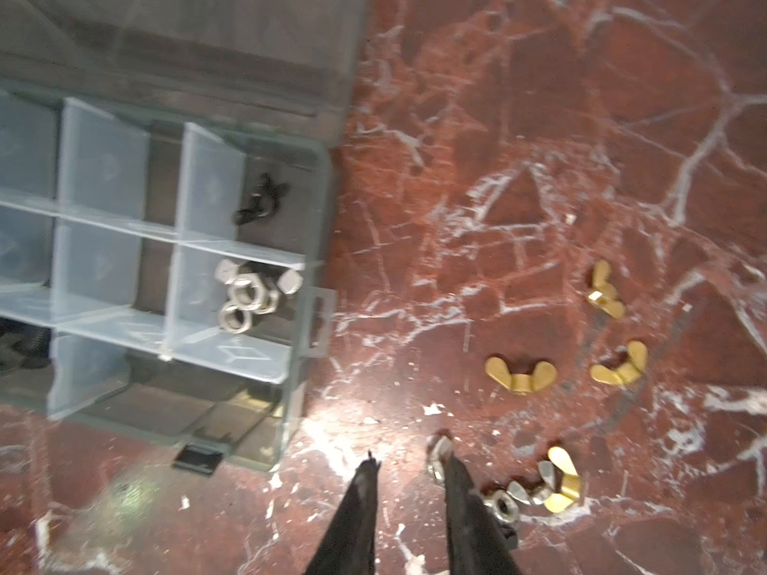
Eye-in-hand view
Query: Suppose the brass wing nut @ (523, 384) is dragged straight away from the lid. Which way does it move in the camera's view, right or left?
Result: right
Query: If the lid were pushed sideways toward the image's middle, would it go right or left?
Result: right
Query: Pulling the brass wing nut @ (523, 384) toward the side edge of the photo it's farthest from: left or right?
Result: left
